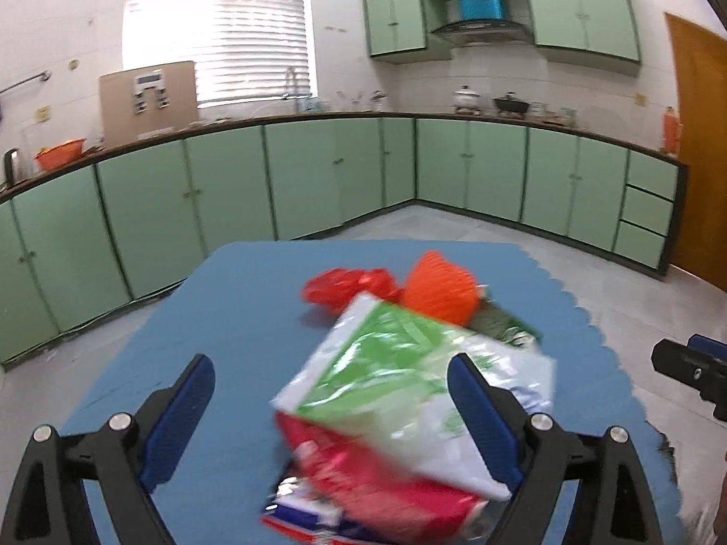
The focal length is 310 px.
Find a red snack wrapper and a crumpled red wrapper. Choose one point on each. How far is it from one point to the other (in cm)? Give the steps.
Red snack wrapper: at (366, 507), depth ≈ 13.3 cm
Crumpled red wrapper: at (346, 288), depth ≈ 33.4 cm
Offset in the image plane ≈ 11.0 cm
Depth offset = 33.4 − 13.3 = 20.1 cm
Straight-line distance = √(offset in the image plane² + depth offset²) = √(11.0² + 20.1²) = 22.9 cm
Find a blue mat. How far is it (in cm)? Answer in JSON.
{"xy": [229, 329], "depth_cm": 35.3}
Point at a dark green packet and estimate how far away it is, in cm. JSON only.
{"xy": [503, 324], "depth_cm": 25.5}
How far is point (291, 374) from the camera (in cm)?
28.4
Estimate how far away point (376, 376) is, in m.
0.191
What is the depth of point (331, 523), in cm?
14.8
